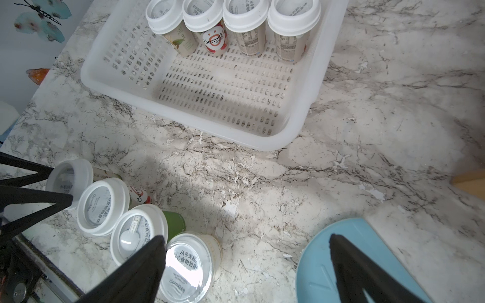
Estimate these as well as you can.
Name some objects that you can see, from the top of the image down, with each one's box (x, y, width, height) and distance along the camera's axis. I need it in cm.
1. white plastic basket: [81, 0, 267, 151], 29.3 cm
2. light blue plastic dustpan: [296, 218, 136, 85], 21.5 cm

